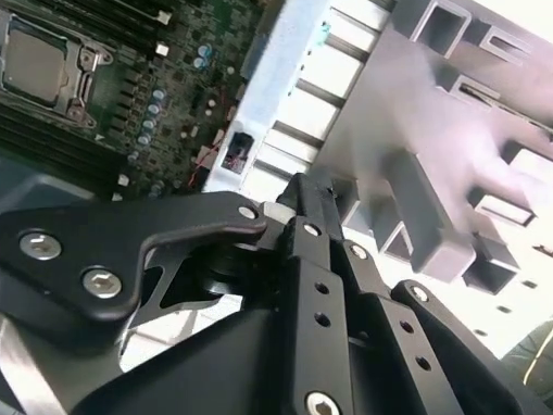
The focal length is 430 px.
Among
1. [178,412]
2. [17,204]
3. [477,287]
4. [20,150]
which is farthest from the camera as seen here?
[477,287]

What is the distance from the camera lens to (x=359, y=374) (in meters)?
0.086

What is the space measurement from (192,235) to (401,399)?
5.6 centimetres

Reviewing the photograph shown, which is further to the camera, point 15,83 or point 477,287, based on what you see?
point 477,287

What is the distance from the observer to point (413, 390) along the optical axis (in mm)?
77

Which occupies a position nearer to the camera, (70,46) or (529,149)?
(70,46)

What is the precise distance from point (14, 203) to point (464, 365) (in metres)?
0.346

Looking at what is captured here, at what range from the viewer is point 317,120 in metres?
0.362

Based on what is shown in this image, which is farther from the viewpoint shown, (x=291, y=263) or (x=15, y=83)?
(x=15, y=83)

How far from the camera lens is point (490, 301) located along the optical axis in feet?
1.492

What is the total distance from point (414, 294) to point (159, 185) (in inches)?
11.60

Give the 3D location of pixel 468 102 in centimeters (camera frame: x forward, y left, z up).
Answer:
(32.0, -14.3, 7.8)

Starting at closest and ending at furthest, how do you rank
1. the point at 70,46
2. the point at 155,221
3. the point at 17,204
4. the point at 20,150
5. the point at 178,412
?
the point at 178,412, the point at 155,221, the point at 70,46, the point at 17,204, the point at 20,150

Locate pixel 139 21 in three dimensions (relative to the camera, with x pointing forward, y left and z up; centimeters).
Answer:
(30.7, 9.7, 13.2)

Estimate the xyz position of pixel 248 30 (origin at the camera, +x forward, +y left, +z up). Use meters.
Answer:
(0.312, 0.020, 0.126)

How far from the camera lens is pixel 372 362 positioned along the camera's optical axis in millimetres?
91

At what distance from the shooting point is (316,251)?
0.116 m

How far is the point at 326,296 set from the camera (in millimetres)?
95

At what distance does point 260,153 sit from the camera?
1.247 feet

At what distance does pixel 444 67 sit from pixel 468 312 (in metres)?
0.270

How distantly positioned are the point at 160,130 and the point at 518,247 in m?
0.352

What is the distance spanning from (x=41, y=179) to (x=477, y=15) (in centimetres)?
37.0

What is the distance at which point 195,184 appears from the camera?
37.5 cm
